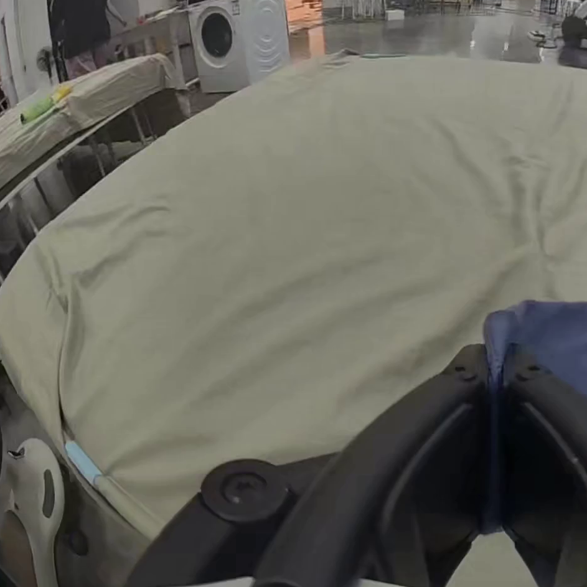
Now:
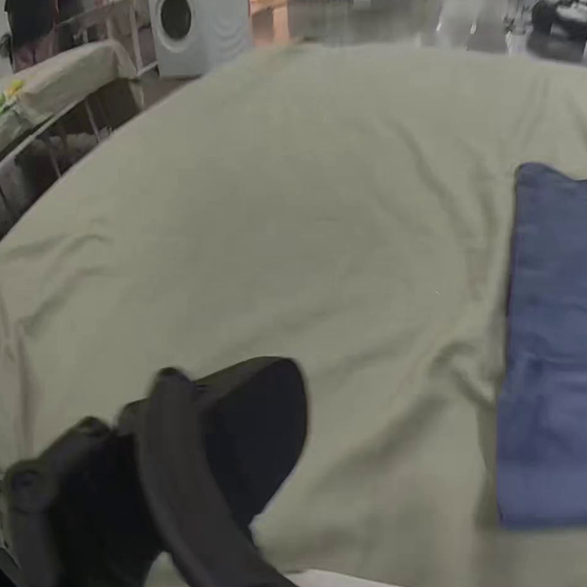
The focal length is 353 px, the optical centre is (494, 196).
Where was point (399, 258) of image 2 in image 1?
[437, 223]
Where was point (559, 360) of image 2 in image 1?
[577, 303]
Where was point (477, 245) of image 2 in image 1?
[506, 213]
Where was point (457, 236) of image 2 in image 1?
[489, 206]
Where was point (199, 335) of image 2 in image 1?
[255, 282]
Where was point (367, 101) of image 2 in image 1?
[407, 103]
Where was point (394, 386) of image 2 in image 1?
[430, 319]
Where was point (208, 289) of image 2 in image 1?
[265, 248]
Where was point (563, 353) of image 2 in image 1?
[581, 298]
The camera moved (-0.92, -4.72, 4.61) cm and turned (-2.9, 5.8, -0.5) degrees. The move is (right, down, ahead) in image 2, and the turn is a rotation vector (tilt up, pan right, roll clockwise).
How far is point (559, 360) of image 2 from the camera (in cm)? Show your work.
Same point in image 1: (577, 303)
Lens distortion: too large to triangulate
Depth ~ 24.3 cm
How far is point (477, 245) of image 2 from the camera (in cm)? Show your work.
Same point in image 1: (506, 213)
Lens distortion: small
Corrected for the turn = (506, 213) rotated by (2.9, -5.8, 0.5) degrees = (470, 195)
Shift in y = 195 - 245 = -50 px
Pixels from centre = 195 - 196 = -1 px
Depth = (focal length * move down - pixels from centre * move ahead) / shift = (353 * (-4.72) - (-1) * 4.61) / (-50) = (-1666.16 - (-4.61)) / (-50) = -1661.55 / (-50) = 33.2 cm
